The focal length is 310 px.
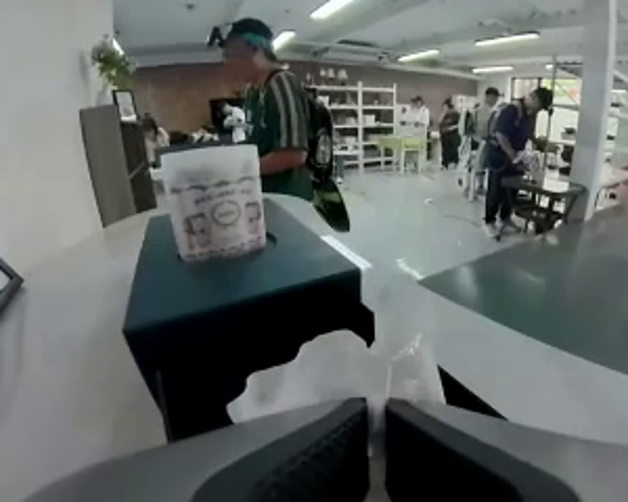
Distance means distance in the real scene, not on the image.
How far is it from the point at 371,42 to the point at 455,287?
174.01 inches

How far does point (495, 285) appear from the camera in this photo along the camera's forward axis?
5.638 feet

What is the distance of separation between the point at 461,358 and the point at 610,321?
5.646ft

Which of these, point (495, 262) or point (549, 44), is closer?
point (495, 262)

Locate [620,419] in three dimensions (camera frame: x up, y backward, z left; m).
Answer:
(-0.115, -0.133, -0.195)

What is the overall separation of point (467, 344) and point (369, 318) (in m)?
0.092

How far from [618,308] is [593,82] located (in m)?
2.144

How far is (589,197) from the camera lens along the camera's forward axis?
2.261 meters

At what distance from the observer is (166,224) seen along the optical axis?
330mm

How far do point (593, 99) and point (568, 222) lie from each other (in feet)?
4.011

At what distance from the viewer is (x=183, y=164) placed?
8.39 inches

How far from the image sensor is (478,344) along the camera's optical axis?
0.229 metres

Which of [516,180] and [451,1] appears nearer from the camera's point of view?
[516,180]

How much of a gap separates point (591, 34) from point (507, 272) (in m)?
2.414

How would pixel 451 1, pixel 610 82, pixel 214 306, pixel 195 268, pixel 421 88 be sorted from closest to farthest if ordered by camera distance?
pixel 214 306 → pixel 195 268 → pixel 610 82 → pixel 451 1 → pixel 421 88

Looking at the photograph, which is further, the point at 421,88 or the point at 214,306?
the point at 421,88

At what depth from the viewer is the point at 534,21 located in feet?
9.809

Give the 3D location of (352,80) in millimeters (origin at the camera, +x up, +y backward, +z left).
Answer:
(2703, -4609, -538)

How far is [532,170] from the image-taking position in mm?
2596

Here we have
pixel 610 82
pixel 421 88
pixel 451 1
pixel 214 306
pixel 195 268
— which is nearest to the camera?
pixel 214 306

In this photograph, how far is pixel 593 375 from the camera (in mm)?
171

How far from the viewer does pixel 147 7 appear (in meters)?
3.126

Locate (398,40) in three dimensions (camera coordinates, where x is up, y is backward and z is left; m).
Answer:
(3.313, -4.263, -1.211)
